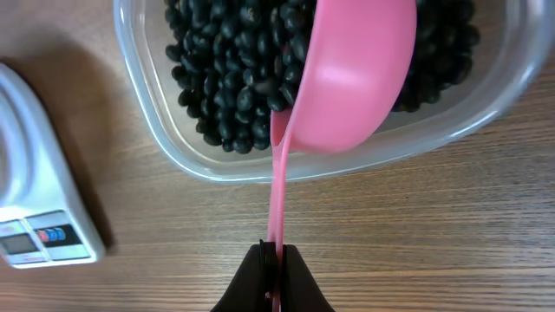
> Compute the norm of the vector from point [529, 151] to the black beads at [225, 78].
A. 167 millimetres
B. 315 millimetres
A
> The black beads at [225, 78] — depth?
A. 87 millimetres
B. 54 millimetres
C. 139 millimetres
C
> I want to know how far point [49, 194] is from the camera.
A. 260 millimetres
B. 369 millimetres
A
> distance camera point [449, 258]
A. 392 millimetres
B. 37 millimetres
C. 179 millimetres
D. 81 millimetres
C
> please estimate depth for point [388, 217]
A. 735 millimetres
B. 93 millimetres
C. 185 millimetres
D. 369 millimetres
C
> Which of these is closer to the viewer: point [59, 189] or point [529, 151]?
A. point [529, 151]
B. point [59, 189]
A
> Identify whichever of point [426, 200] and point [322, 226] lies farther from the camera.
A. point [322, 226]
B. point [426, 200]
A
